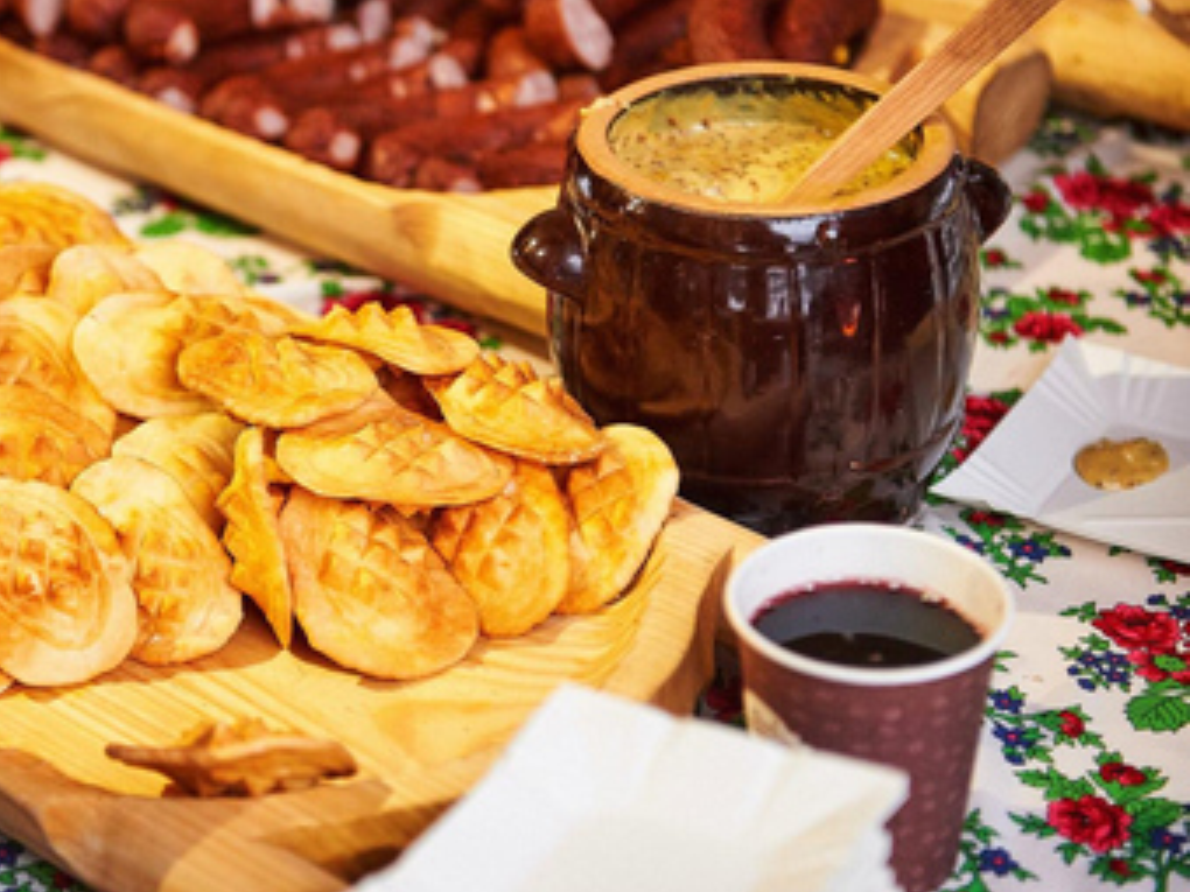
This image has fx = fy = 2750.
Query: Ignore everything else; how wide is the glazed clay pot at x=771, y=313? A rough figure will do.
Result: Approximately 14 cm
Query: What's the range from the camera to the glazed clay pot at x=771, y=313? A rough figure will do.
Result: Approximately 84 cm
